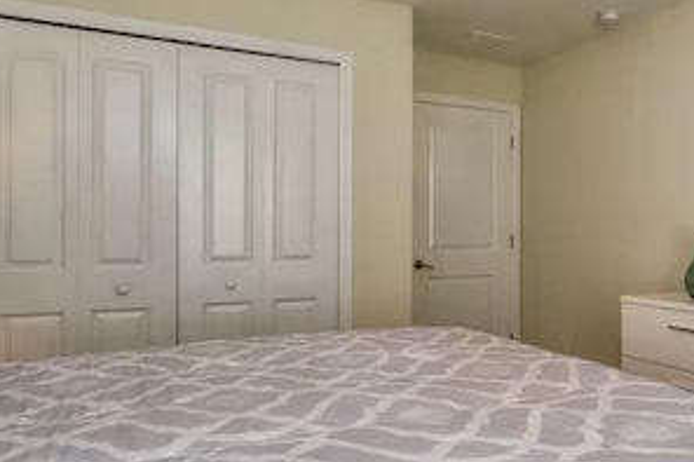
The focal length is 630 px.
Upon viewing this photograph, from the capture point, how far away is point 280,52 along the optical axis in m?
3.29

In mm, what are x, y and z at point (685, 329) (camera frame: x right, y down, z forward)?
(1397, 410, 2364)

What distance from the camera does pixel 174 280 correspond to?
3191 millimetres

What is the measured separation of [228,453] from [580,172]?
319 centimetres

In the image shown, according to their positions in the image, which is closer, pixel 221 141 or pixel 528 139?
pixel 221 141

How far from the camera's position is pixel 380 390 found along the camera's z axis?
153 cm

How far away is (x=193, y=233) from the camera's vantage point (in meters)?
3.22

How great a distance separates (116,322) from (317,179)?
1.11 m

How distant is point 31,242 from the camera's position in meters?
3.03

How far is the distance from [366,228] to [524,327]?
1.61 m

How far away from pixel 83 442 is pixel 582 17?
3.10 meters

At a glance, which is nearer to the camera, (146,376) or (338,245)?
(146,376)

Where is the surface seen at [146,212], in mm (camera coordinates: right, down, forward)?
(-839, -76, 3162)

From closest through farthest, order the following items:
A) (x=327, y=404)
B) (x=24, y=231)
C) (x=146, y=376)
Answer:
(x=327, y=404), (x=146, y=376), (x=24, y=231)

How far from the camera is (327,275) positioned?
133 inches

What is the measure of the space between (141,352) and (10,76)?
149cm

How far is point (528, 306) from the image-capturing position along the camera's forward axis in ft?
14.0

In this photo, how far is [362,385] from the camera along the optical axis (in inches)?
62.6

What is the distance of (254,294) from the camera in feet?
10.8

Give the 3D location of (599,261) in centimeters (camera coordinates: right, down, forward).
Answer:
(153, 19, 360)

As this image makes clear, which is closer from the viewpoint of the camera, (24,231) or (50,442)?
(50,442)

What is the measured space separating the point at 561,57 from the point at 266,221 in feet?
7.11

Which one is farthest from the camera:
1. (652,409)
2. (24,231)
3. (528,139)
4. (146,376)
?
(528,139)
